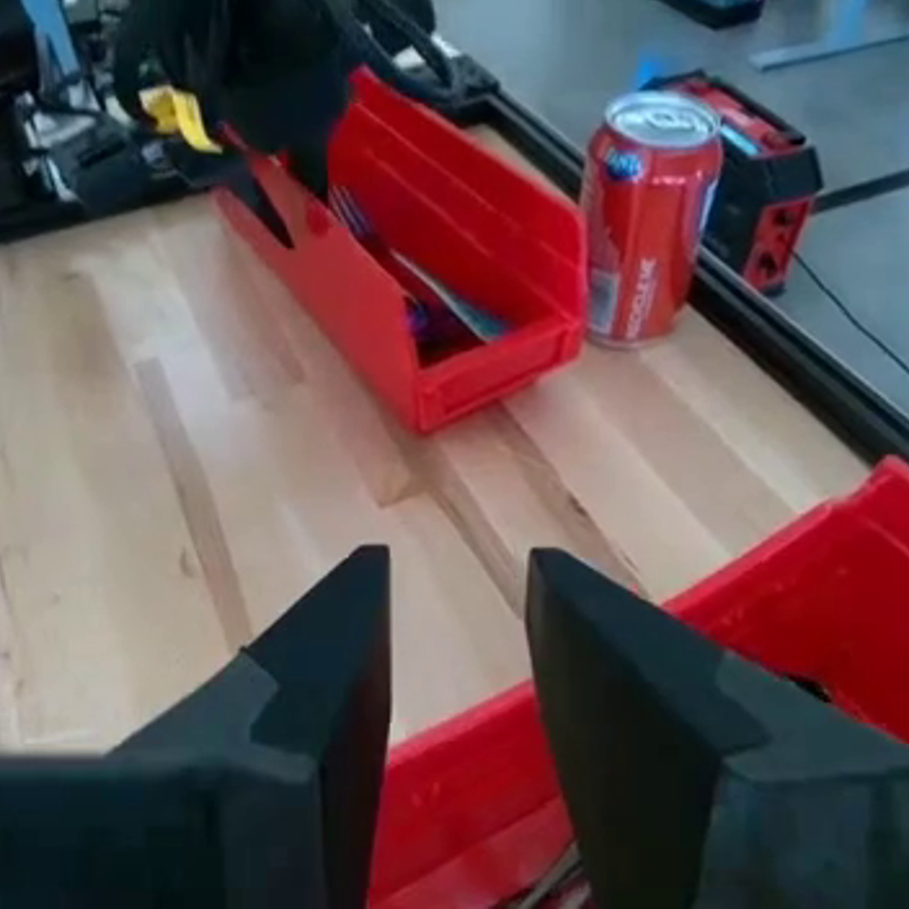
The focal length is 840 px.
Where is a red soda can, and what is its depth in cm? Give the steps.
Pixel: (657, 145)
Edges: (611, 343), (669, 94)
Apparent size = √((669 - 611)² + (343 - 94)²) = 256 px
Real size ≈ 13.0 cm
Distance = focal length · real size / apparent size = 840 · 13.0 / 256 = 42.7 cm
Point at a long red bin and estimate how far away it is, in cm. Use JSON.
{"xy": [892, 602], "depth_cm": 29.0}
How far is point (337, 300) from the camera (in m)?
0.44
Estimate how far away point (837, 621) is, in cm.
30.3
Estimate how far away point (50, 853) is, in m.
0.03
